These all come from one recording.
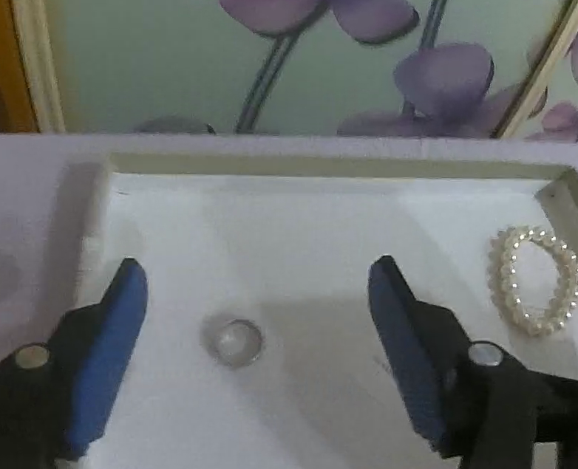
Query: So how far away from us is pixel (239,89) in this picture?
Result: About 63.5 centimeters.
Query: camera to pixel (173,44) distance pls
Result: About 54.9 centimeters.
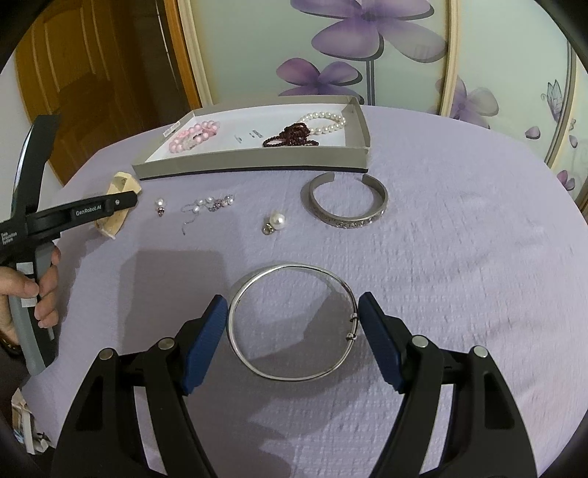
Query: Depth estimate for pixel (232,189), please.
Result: About 21.1 centimeters.
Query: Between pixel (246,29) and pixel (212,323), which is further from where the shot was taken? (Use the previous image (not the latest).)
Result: Pixel (246,29).
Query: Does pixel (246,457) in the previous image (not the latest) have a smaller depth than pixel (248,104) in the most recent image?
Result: Yes.
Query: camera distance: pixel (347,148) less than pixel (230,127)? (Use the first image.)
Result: Yes.
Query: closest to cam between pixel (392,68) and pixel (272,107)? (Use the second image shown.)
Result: Pixel (272,107).
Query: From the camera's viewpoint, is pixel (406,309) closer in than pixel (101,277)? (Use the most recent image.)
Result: Yes.
